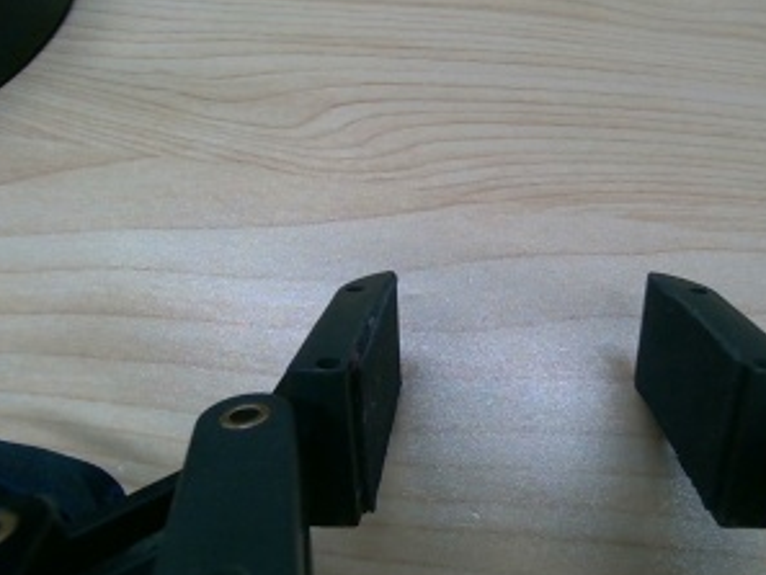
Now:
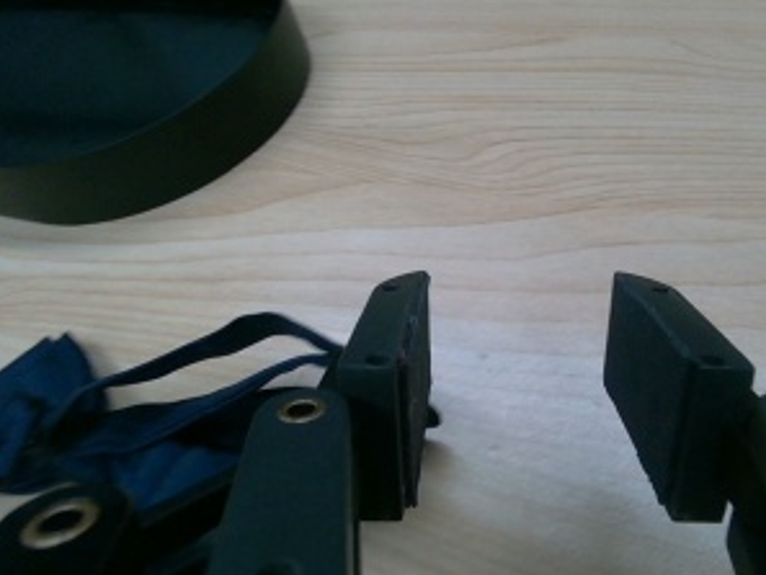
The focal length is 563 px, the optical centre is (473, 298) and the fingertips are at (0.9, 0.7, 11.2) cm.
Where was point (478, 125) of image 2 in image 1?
[317, 77]
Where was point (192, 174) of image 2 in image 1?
out of view
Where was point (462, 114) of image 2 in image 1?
[296, 60]
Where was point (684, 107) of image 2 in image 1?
[591, 63]
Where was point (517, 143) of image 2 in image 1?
[370, 105]
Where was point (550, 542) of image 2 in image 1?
out of view
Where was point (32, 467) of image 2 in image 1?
out of view
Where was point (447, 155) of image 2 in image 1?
[271, 121]
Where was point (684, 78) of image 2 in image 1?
[591, 25]
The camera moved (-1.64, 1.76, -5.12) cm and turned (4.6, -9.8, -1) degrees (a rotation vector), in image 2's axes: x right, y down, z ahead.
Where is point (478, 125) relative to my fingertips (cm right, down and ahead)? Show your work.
Match in image 1: (317, 77)
Lens distortion: small
Corrected for the turn = (317, 77) rotated by (-4.6, 9.8, 1) degrees = (423, 132)
Parallax in x = 423 - 478 = -55 px
Pixels from centre = 423 - 473 = -50 px
Depth = (focal length · move right - pixels from centre · move ahead) / parallax = (563 · (-1.64) - (-50) · (-5.12)) / (-55) = (-923.32 - 256) / (-55) = -1179.32 / (-55) = 21.4 cm
Right of the camera = (x - centre x) · depth / focal length = (478 - 473) · 21.4 / 563 = 0.2 cm
Down from the camera = (y - centre y) · depth / focal length = (125 - 298) · 21.4 / 563 = -6.6 cm
From the fingertips = (right, down, depth) - fingertips = (0.2, -6.6, 21.4) - (0.9, 0.7, 11.2) = (-0.7, -7.3, 10.2) cm
Between the fingers? no
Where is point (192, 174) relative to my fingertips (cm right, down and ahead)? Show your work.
Match in image 1: out of view, so can't triangulate
Depth ≈ 20.9 cm
Right of the camera = (x - centre x) · depth / focal length = (192 - 473) · 20.9 / 563 = -10.4 cm
Down from the camera = (y - centre y) · depth / focal length = (174 - 298) · 20.9 / 563 = -4.6 cm
From the fingertips = (right, down, depth) - fingertips = (-10.4, -4.6, 20.9) - (0.9, 0.7, 11.2) = (-11.3, -5.3, 9.7) cm
Between the fingers? no
